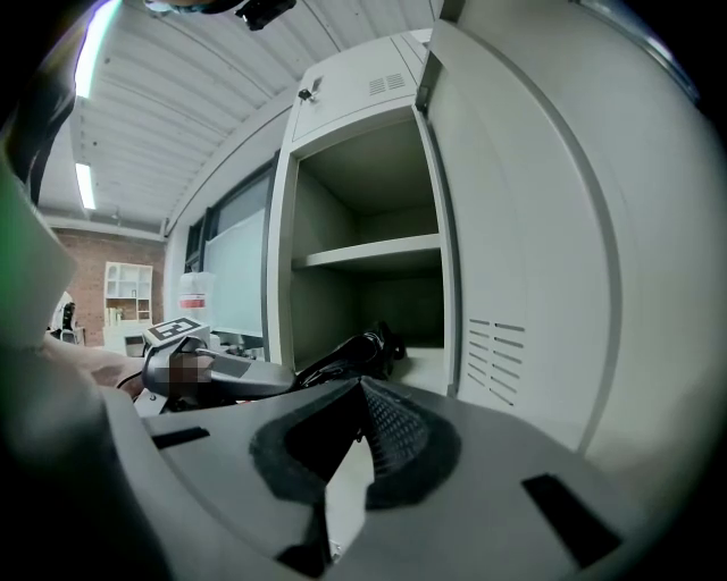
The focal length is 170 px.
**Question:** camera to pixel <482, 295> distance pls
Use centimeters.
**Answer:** Looks like 12.9 centimeters.

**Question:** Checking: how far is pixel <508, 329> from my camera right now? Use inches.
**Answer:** Roughly 3.8 inches.

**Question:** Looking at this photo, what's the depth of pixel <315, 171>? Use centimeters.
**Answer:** Estimated at 33.0 centimeters.

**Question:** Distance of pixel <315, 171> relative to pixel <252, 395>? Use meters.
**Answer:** Roughly 0.412 meters.

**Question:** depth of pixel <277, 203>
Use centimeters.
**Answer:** About 26.5 centimeters.

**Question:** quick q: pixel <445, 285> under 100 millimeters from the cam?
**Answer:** no

